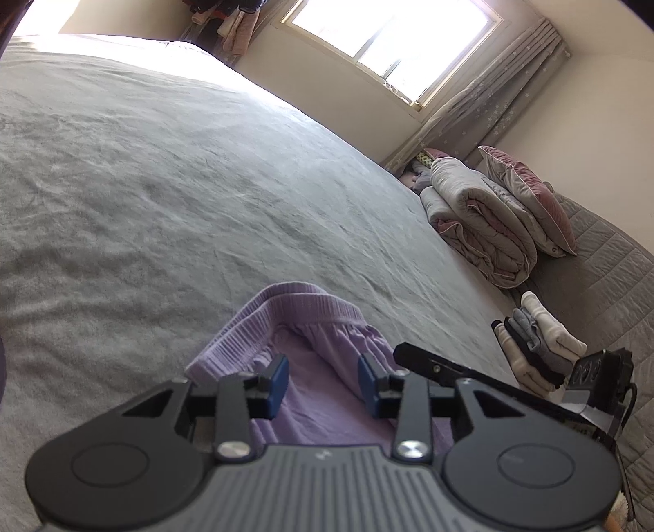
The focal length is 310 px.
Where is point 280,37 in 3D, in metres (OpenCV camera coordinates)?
(-0.335, -1.994, 1.812)

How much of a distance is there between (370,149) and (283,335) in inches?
97.13

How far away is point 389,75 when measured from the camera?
6.863 feet

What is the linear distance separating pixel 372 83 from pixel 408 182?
2.974 ft

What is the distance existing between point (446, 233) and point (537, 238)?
0.442 m

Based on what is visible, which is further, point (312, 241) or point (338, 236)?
point (338, 236)

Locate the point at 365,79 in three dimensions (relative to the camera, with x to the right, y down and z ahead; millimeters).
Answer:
(342, -1677, 2027)

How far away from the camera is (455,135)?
2.126 metres

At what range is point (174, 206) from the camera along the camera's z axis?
0.836 ft

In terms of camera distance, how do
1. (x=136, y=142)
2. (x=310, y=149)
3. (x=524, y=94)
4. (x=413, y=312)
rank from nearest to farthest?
(x=136, y=142)
(x=413, y=312)
(x=310, y=149)
(x=524, y=94)

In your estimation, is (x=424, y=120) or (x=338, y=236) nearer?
(x=338, y=236)

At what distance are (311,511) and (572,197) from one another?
195.1 cm

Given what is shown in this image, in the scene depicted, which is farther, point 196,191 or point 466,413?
point 196,191

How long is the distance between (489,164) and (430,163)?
0.738 metres

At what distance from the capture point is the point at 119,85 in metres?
0.366

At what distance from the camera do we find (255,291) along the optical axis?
245 mm

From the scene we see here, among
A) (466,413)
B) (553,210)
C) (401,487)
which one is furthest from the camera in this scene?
(553,210)

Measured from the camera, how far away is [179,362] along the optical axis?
0.524ft

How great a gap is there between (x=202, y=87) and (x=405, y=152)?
1912 mm

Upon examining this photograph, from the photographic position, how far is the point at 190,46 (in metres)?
1.025

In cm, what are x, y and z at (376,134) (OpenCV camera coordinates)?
(44.5, -126.6, 227.3)

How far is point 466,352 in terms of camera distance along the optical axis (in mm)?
451

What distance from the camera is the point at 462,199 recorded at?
99.1 cm
